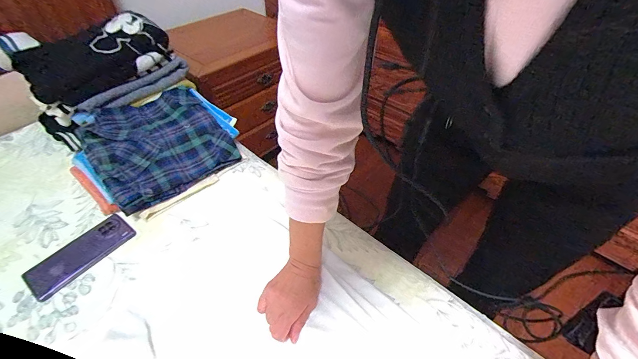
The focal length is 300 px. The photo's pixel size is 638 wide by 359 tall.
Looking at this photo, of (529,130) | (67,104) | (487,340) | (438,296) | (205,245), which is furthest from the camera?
(67,104)

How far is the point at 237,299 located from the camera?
557mm

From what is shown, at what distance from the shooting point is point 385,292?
0.492 meters

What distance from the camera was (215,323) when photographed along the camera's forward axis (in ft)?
1.718

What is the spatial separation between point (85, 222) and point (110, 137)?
0.189m

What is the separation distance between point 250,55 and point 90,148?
73.4 centimetres

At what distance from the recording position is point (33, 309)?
495 mm

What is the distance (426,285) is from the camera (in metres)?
0.506

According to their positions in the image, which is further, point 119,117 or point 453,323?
point 119,117

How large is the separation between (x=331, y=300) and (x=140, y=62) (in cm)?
71.1

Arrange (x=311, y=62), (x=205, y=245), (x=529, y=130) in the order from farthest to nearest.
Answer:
(x=205, y=245) → (x=529, y=130) → (x=311, y=62)

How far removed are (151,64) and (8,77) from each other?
453mm

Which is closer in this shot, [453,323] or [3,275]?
[453,323]

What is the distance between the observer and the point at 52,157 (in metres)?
0.778

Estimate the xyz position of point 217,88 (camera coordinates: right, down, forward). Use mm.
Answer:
(-367, -329, 1088)

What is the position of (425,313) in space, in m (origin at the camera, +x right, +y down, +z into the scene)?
(0.165, 0.208, 0.468)

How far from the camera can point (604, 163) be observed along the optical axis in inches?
14.52

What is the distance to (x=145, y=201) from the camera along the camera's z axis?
0.594 m

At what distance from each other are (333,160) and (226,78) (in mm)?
886

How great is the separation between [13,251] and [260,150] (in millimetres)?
899

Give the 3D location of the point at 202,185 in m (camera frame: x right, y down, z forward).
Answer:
(-0.255, 0.014, 0.661)

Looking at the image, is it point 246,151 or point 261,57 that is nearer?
point 246,151

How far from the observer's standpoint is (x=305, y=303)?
0.447 metres
